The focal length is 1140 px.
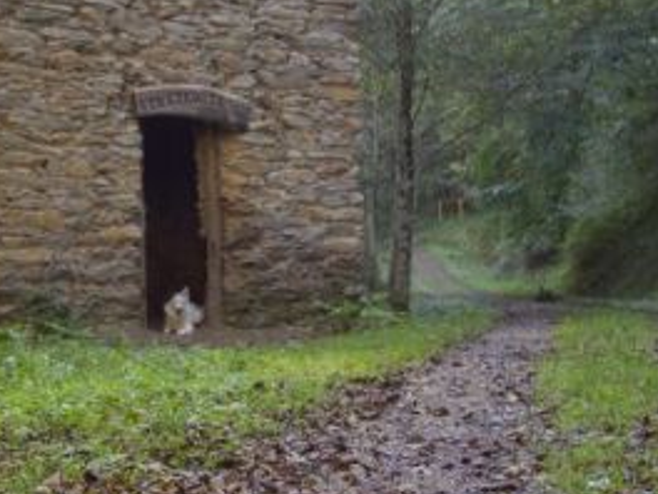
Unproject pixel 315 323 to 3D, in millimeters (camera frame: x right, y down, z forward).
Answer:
(-153, 740, 11460)

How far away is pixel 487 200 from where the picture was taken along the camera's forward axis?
26.3 metres

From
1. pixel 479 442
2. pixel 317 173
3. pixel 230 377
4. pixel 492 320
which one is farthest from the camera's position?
pixel 492 320

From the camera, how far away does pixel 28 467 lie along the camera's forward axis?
4.63 metres

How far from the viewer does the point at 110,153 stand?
991cm

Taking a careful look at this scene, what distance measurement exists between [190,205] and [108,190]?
3.52 m

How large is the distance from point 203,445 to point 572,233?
20.2 meters

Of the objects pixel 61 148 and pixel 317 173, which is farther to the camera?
pixel 317 173

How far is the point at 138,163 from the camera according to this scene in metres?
10.2

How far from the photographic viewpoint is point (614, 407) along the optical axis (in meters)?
6.53

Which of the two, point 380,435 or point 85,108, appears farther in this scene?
point 85,108

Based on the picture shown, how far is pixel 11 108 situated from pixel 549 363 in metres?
4.71

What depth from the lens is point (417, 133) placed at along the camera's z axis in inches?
769

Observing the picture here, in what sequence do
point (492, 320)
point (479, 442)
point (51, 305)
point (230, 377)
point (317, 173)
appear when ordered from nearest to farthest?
point (479, 442)
point (230, 377)
point (51, 305)
point (317, 173)
point (492, 320)

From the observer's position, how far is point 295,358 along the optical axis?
8.98 m

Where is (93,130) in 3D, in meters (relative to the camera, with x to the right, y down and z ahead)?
(-2.06, -1.01, 9.79)

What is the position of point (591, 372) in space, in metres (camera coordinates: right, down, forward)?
(1.71, 0.81, 7.94)

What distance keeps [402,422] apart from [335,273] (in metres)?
5.07

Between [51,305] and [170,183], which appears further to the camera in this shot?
[170,183]

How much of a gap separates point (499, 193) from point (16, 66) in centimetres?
1657

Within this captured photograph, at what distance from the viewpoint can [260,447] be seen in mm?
5667

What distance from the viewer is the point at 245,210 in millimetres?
11028

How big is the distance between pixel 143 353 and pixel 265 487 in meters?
3.95
